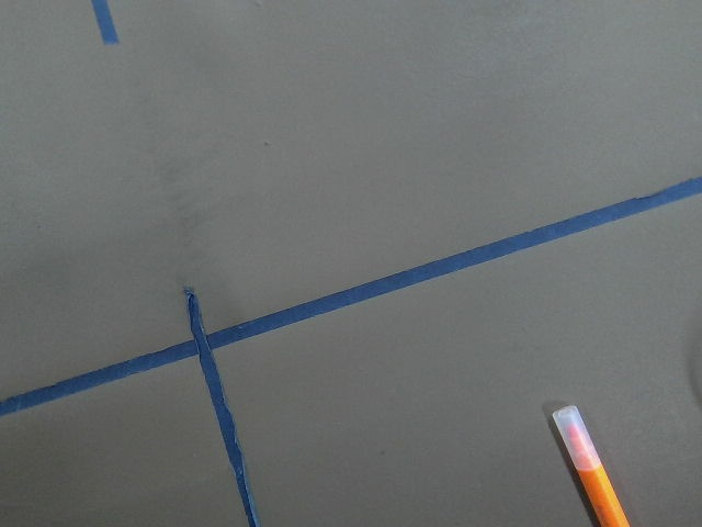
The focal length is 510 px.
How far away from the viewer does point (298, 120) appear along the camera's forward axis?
1.091 feet

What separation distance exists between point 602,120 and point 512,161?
0.06m

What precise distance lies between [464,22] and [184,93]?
189mm

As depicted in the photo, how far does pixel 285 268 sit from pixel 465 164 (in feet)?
0.44

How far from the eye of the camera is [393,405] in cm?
32.4

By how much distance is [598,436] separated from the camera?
0.32 meters

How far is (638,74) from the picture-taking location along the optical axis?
1.084ft

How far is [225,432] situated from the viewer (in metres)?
0.32

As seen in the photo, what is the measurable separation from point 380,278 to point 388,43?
0.505 feet

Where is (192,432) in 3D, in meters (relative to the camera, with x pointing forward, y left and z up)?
(0.325, 0.101, -0.105)

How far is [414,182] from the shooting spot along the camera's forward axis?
0.33 metres

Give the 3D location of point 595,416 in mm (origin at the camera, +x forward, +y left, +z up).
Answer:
(321, -153, -95)

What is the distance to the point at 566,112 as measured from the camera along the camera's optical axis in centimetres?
33.0

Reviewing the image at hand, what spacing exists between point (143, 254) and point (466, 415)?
0.23 m

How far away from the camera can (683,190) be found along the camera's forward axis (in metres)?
0.33

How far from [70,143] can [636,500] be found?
42.9 centimetres

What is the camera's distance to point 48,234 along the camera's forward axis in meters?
0.33

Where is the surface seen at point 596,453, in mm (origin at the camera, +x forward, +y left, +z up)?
(318, -153, -117)
